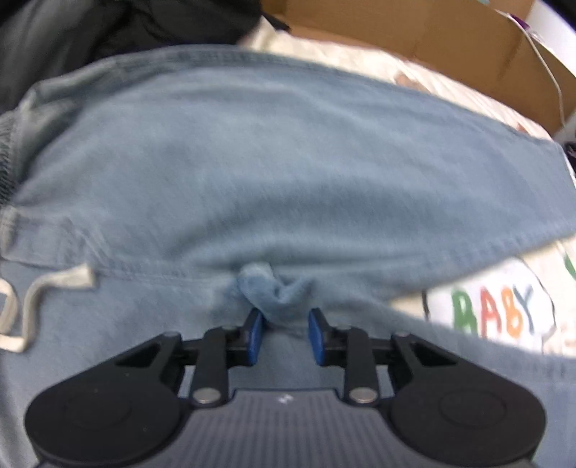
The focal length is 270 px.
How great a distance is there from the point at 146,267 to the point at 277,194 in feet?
0.34

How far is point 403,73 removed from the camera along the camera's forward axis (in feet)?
1.07

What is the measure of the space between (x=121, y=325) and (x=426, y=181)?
0.27m

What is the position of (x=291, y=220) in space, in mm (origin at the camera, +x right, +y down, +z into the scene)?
(2, -21, 182)

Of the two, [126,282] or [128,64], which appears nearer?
[126,282]

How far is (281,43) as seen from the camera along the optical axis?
31.7cm

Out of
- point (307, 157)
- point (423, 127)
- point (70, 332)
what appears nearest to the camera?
point (70, 332)

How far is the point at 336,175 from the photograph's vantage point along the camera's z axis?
8.13 inches

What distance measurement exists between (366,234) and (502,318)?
5.74 inches

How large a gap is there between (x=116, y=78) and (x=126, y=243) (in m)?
0.21

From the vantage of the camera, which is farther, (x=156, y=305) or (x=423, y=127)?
(x=423, y=127)

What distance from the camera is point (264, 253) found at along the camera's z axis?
0.17 meters

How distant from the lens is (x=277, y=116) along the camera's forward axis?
0.754 ft

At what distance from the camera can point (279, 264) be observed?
0.559 ft

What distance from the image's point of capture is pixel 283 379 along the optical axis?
140 millimetres

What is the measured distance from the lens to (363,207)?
196 millimetres

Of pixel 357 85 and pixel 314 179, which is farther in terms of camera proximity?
pixel 357 85

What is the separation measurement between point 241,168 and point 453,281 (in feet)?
0.61

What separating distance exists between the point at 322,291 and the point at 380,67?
38.2 cm

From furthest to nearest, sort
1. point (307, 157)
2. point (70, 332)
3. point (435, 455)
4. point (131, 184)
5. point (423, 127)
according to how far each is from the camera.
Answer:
1. point (423, 127)
2. point (307, 157)
3. point (131, 184)
4. point (70, 332)
5. point (435, 455)

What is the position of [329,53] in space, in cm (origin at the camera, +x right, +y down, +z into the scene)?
(6.6, -31.3, 33.0)

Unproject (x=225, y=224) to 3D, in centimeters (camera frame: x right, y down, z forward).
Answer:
(-4.2, -1.8, 17.4)

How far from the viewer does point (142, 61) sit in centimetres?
20.5
